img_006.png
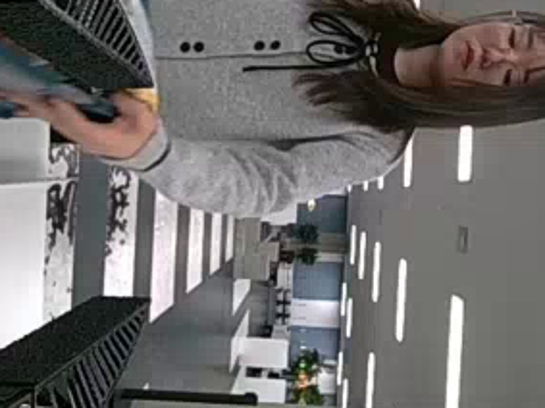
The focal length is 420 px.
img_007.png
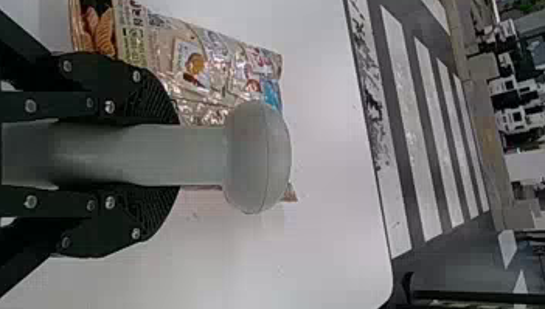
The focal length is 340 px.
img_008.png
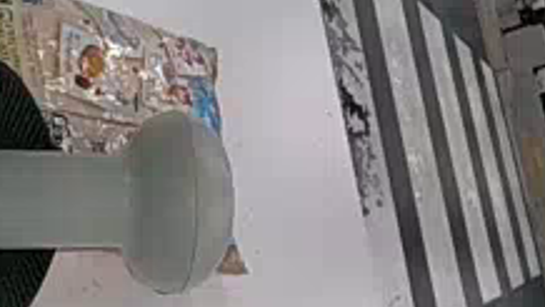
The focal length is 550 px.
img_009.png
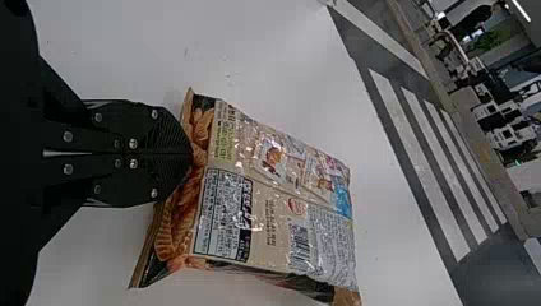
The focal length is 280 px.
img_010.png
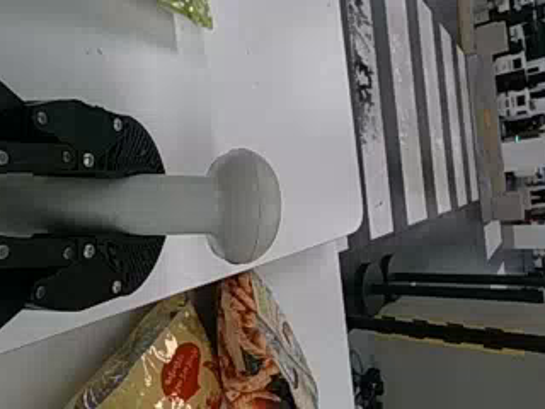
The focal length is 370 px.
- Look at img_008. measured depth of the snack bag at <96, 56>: 0.28 m.
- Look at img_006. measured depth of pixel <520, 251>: 2.92 m.
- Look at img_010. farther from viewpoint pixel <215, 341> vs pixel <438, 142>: Pixel <438, 142>.
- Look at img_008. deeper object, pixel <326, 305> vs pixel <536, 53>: Pixel <536, 53>.
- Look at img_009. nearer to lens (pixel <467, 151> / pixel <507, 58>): Pixel <467, 151>.
